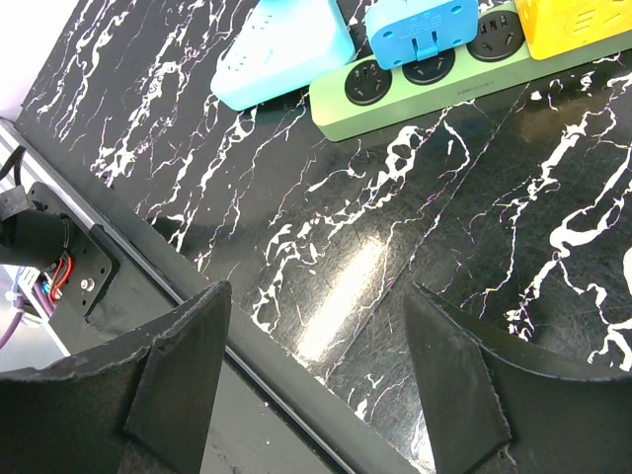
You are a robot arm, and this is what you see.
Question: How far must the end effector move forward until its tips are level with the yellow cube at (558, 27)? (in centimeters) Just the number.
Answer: 14.5

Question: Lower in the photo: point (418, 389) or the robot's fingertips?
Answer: point (418, 389)

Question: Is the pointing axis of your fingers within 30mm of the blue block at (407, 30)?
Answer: no

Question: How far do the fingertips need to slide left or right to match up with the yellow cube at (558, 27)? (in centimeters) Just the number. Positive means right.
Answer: +13.4

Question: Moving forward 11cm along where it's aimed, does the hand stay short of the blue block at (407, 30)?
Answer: yes

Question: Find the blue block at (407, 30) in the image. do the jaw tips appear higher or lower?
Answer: lower

